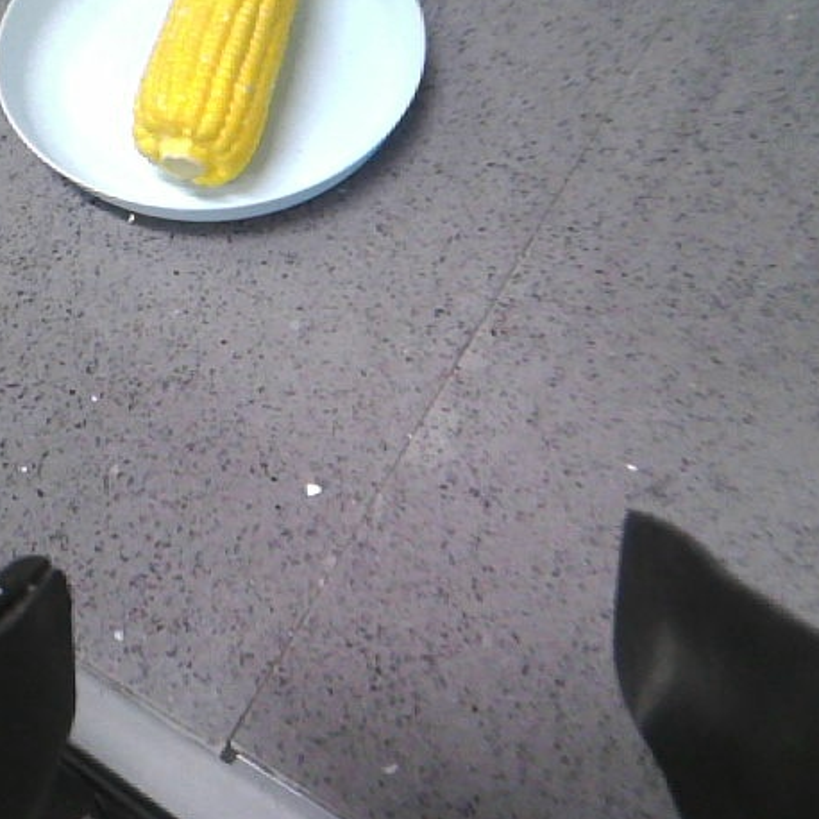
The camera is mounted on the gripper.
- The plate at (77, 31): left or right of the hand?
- Left, no doubt.
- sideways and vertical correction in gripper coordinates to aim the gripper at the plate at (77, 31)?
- You'd move 12.2 cm to the left and 7.5 cm up.
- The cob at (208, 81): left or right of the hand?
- Left, no doubt.
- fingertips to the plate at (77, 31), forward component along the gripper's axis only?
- About 33.7 cm along the axis.
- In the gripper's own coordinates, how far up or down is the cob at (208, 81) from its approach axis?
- The TCP, moving up or down in the gripper frame to center on the cob at (208, 81), needs to go 5.7 cm up.
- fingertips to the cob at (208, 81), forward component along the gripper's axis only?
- That'd be 25.6 cm.
